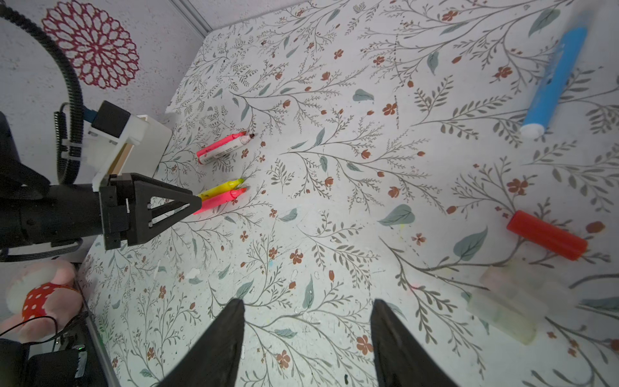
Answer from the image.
Q: If you ran np.fliplr on the photo, which side would the red cap at (x=546, y=235) appear on, right or left?
A: left
Q: Do you agree or disagree: the gripper isn't to the left of the blue pen at (x=559, y=67) in the wrist camera image.
A: disagree
Q: Does moving the red cap at (x=546, y=235) a short way to the right in the image take it farther from the yellow pen at (x=229, y=186)?
A: yes
Q: After swapping the positions of the blue pen at (x=559, y=67) and the yellow pen at (x=229, y=186) in an editor, which side of the blue pen at (x=559, y=67) is the yellow pen at (x=229, y=186) on, right or left?
A: right
Q: Cropping slivers off the image's lower edge, which object is lost sooner, the blue pen at (x=559, y=67) or the yellow pen at (x=229, y=186)?
A: the yellow pen
